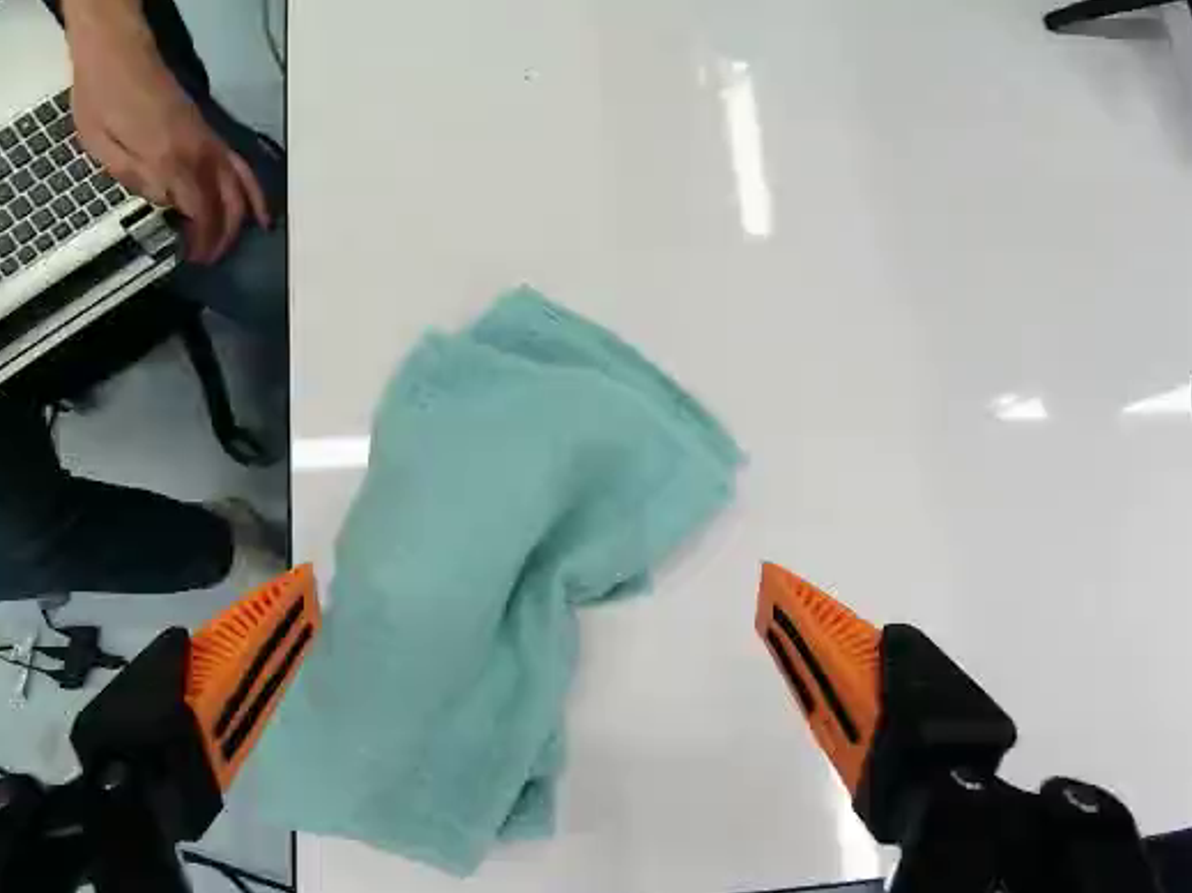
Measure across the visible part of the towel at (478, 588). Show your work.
True size ≈ 24.1 cm
Edges: (344, 837), (615, 337)
Size in pixels = √((615 - 344)² + (837 - 337)²) = 569 px
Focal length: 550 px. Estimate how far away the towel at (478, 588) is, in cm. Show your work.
Distance from the camera = focal length · true size / size in pixels = 550 · 24.1 / 569 = 23.3 cm
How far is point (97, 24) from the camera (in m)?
0.374
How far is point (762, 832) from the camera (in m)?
0.234
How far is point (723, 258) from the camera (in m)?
0.286
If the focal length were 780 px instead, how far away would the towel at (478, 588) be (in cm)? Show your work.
Distance from the camera = focal length · true size / size in pixels = 780 · 24.1 / 569 = 33.0 cm
